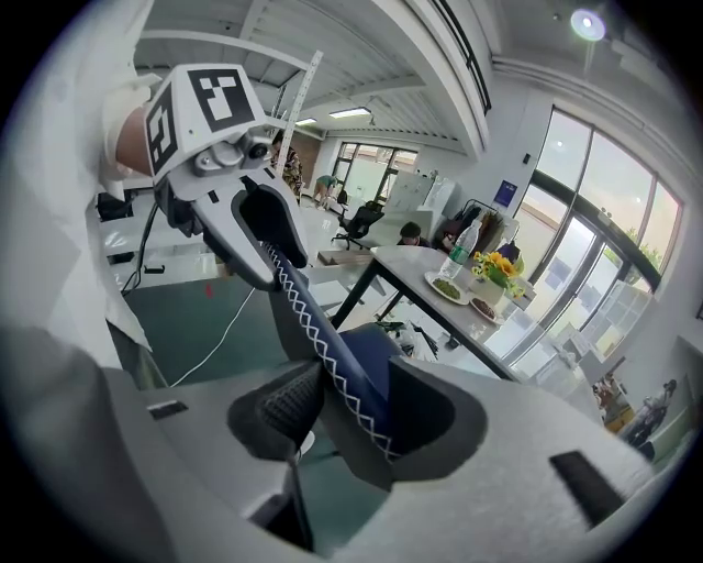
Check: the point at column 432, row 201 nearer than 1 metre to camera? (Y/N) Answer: N
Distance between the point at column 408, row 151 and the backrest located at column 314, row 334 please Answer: 5.17 metres
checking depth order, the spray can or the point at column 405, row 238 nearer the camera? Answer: I don't see any spray can in this image.
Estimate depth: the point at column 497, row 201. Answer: 2.37 metres
